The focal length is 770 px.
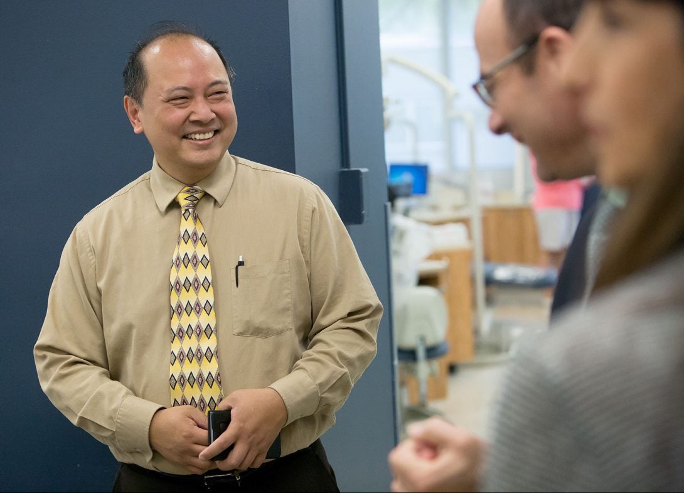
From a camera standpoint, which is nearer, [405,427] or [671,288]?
[671,288]

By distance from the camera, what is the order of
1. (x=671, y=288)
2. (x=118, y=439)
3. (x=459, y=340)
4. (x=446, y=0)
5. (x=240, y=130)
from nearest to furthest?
1. (x=671, y=288)
2. (x=118, y=439)
3. (x=240, y=130)
4. (x=459, y=340)
5. (x=446, y=0)

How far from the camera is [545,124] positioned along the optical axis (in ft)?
3.24

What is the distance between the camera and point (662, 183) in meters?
0.55

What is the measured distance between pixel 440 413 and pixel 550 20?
13.4 ft

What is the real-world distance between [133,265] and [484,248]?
6478 mm

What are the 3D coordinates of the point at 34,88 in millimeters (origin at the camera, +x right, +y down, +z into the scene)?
(-943, -486, 2369)

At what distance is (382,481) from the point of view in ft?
9.45

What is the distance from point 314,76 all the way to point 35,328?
3.86ft

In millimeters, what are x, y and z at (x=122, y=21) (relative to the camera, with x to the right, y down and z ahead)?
(-660, -676, 2322)

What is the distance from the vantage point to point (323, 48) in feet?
8.07

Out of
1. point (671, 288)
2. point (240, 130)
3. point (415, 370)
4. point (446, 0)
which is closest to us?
point (671, 288)

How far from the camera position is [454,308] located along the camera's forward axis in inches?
220

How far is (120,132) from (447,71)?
21.8ft

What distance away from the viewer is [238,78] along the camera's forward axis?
2260mm

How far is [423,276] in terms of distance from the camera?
216 inches

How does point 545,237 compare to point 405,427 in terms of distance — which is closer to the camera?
point 405,427

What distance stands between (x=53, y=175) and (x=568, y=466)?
2147 mm

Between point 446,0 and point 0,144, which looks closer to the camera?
point 0,144

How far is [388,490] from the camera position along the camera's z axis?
2.93 m

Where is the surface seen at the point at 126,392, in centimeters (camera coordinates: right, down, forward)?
(-48, 33, 173)

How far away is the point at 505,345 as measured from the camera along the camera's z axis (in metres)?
6.18

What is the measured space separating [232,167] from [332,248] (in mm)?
330
